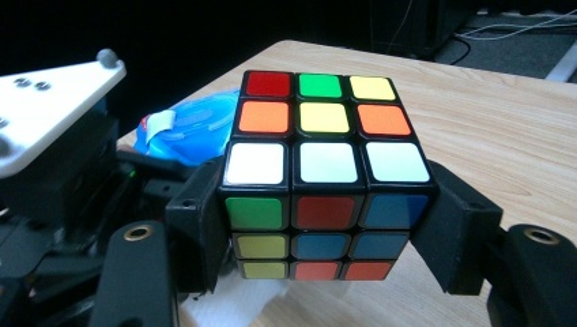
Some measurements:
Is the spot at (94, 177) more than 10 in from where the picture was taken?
no

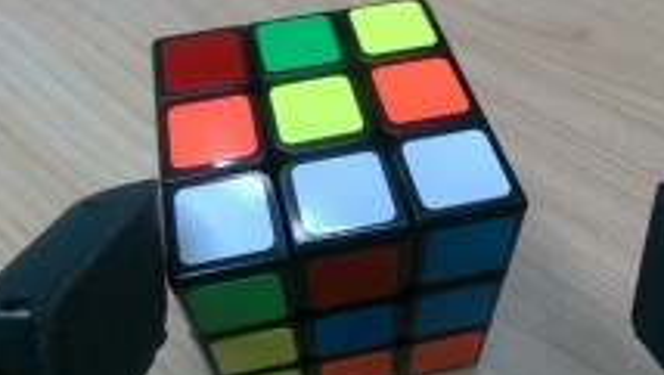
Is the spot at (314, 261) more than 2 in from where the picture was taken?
yes

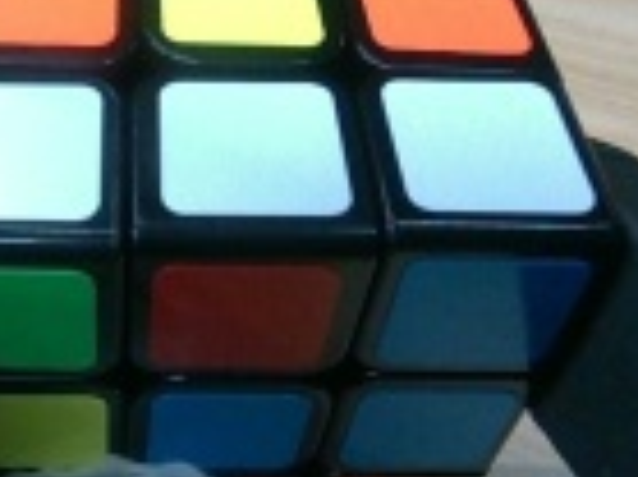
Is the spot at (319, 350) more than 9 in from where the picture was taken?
no

